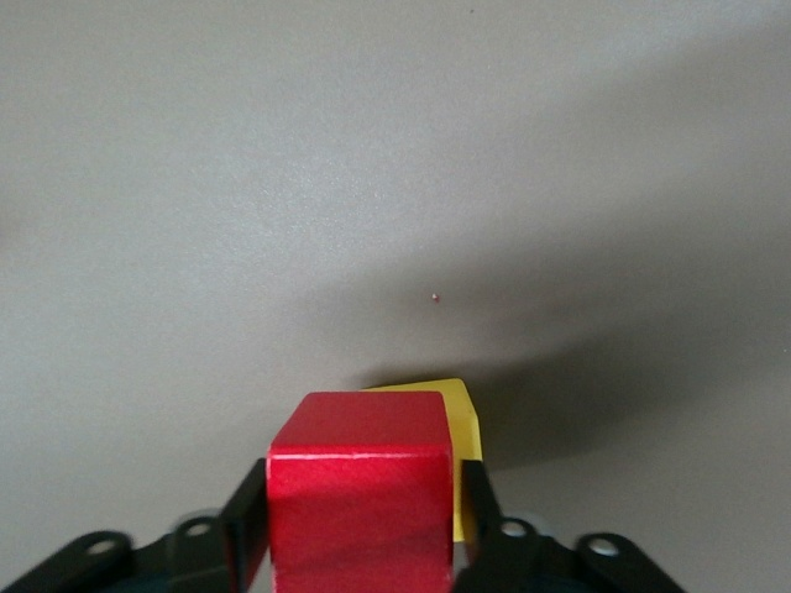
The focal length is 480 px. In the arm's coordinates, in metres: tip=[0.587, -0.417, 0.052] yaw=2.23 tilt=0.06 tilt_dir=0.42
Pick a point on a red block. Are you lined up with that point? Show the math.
Red block: pixel (361, 502)
Going straight down, the gripper lands at: (369, 482)
Gap right in the image ≈ 0.001 m
Gap up in the image ≈ 0.014 m, after correcting for the viewing angle (in raw pixels, the point is below the landing spot)
Image right, in the arm's axes = (cos(yaw), sin(yaw)) = (cos(2.23), sin(2.23)) = (-0.612, 0.790)
Image up, in the arm's axes = (-sin(yaw), cos(yaw)) = (-0.790, -0.612)
Move = gap right × image right + gap up × image up = 0.001 × (-0.612, 0.790) + 0.014 × (-0.790, -0.612) = (-0.012, -0.008) m
Target = tip + move = (0.587, -0.417) + (-0.012, -0.008) = (0.575, -0.425) m
Length of the move = √((-0.012)² + (-0.008)²) = 0.014 m
Lined up (within 0.02 m)? 0.014 < 0.02, so yes
